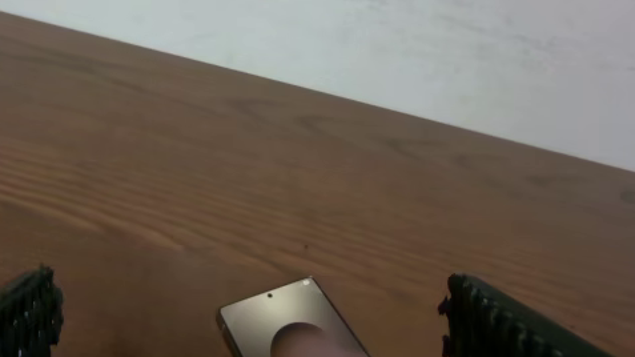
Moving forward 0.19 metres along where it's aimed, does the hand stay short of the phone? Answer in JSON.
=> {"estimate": false}
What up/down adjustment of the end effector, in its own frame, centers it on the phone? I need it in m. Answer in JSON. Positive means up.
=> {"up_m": -0.154}
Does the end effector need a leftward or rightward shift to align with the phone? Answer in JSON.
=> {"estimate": "right"}
